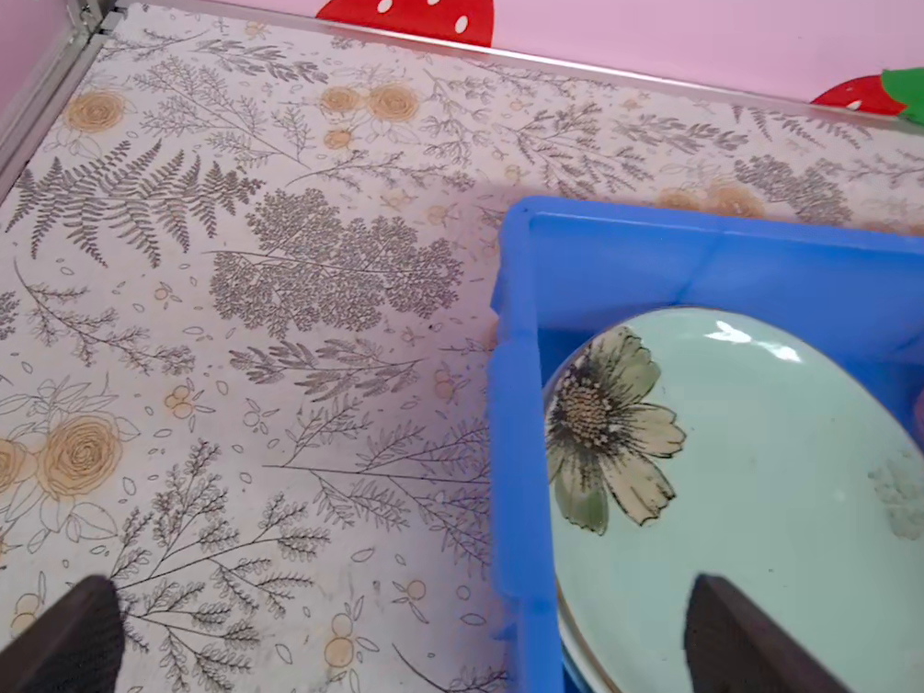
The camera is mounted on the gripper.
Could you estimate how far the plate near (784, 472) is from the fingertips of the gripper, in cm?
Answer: 28.9cm
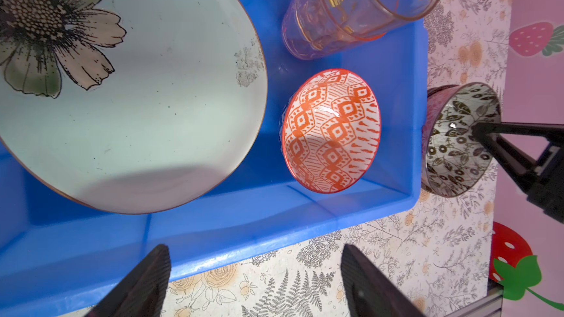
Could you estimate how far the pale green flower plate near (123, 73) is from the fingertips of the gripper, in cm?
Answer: 16.6cm
